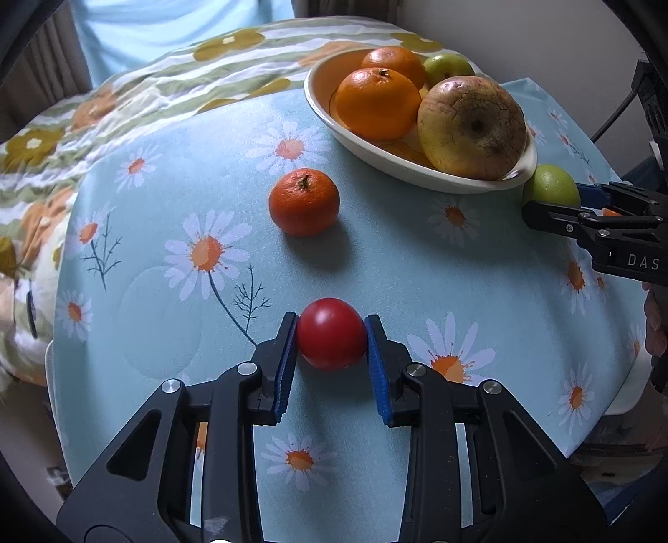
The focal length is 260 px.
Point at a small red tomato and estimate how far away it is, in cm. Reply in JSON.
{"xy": [331, 333], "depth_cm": 10.1}
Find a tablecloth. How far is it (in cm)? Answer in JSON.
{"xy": [417, 272], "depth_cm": 14.3}
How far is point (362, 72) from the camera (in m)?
0.14
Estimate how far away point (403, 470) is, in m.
0.10
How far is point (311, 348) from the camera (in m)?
0.10
